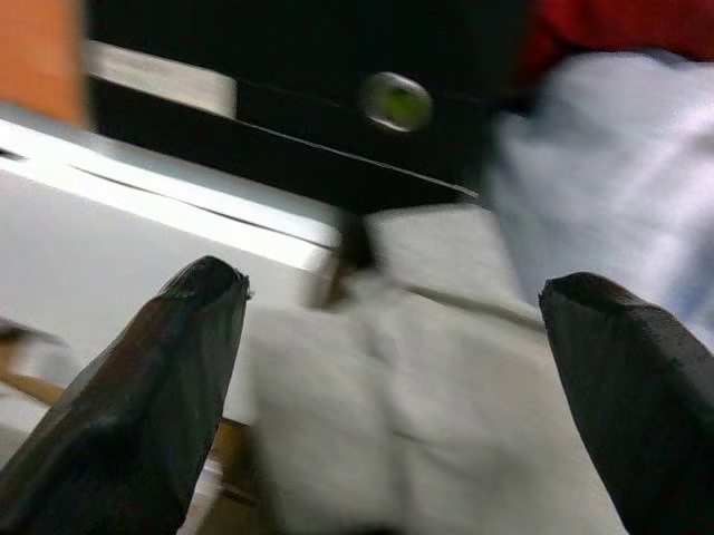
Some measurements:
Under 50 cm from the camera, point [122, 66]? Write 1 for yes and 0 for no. 1
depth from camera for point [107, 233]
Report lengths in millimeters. 260 mm
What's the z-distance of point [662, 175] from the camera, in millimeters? 196 mm
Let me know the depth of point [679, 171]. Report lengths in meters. 0.193 m
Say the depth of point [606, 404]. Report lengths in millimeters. 78 mm
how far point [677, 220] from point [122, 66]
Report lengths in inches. 10.4 in
